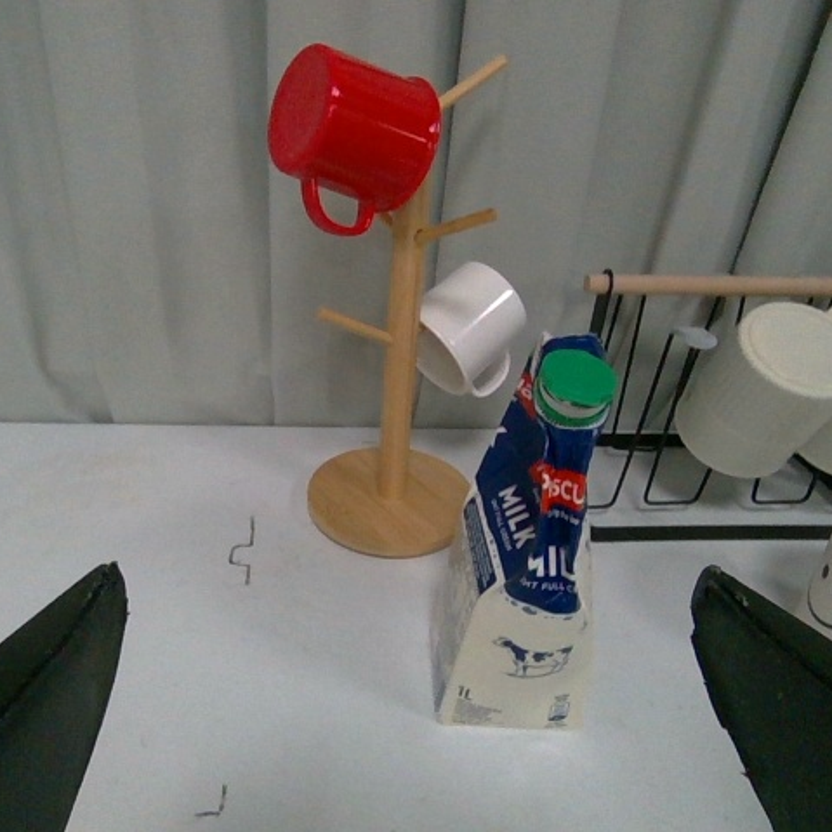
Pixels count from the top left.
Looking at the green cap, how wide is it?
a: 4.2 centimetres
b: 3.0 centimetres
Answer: b
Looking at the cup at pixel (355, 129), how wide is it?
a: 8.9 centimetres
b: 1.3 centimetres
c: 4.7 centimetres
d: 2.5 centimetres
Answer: a
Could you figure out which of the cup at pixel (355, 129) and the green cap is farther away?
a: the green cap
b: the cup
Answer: b
